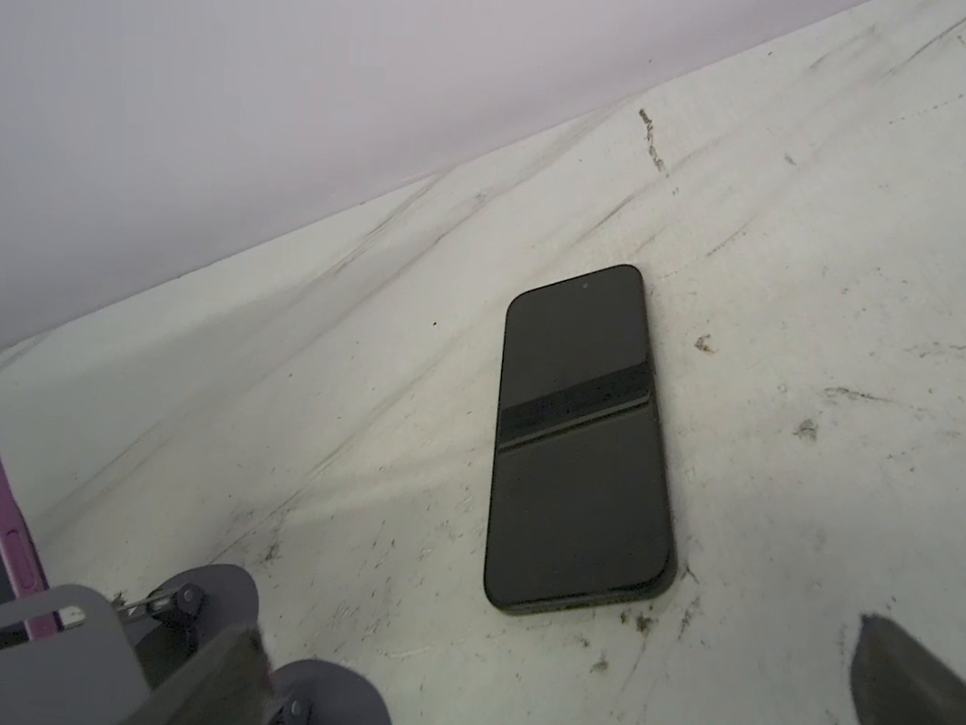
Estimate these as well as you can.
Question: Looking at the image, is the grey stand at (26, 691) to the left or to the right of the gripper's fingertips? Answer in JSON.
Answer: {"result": "left"}

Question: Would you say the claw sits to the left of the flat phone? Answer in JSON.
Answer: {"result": true}

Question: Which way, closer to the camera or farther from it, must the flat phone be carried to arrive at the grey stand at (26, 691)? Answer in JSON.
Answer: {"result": "closer"}

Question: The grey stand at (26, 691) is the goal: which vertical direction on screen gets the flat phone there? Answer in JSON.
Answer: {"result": "down"}

